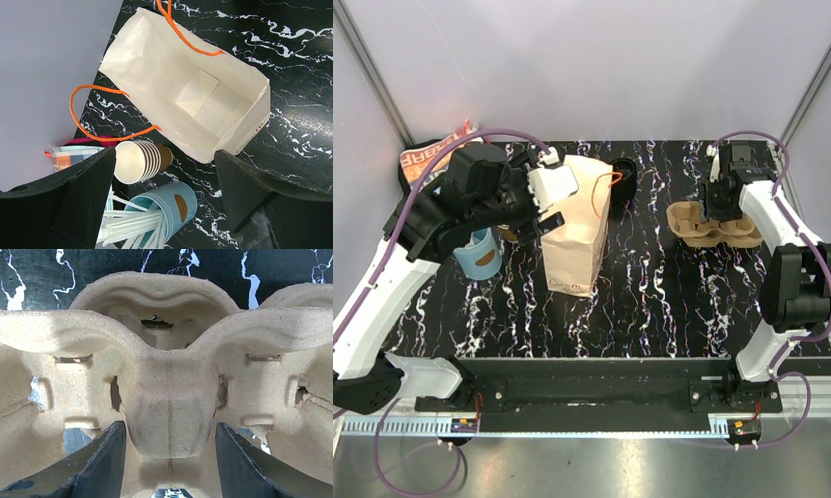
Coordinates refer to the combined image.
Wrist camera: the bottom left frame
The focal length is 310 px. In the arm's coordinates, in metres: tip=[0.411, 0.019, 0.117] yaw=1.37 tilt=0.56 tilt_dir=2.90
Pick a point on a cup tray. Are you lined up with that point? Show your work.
Cup tray: at (14, 377)
Spot straight below the gripper: (170, 428)
Offset right in the image: about -0.079 m
Offset up in the image: about 0.023 m
Image right, in the arm's axes = (cos(yaw), sin(yaw)) = (cos(1.37), sin(1.37)) = (0.199, 0.980)
Image up, in the arm's axes = (-sin(yaw), cos(yaw)) = (-0.980, 0.199)
Move = offset right * image right + offset up * image up = -0.079 * (0.199, 0.980) + 0.023 * (-0.980, 0.199) = (-0.038, -0.073) m
Target = tip + move = (0.411, 0.019) + (-0.038, -0.073) = (0.373, -0.054) m
Length of the move = sqrt((-0.038)^2 + (-0.073)^2) = 0.082 m
Lined up (within 0.02 m)? 0.082 >= 0.02, so no
